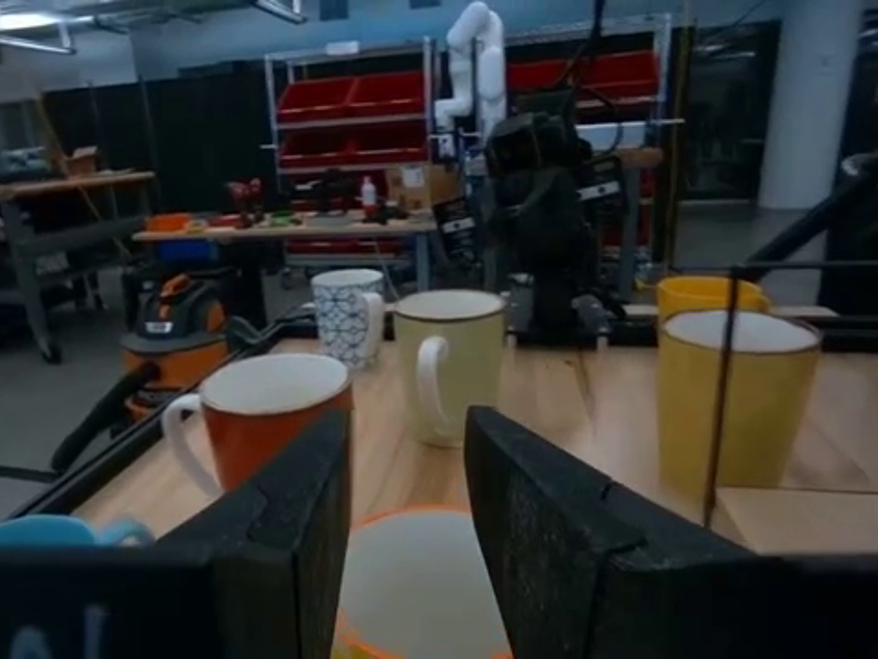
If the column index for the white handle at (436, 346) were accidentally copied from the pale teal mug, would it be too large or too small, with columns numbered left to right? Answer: too small
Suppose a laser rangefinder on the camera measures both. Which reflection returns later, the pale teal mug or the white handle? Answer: the white handle
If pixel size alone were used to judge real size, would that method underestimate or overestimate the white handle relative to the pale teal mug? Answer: underestimate
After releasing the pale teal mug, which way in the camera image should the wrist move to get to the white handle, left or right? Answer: right
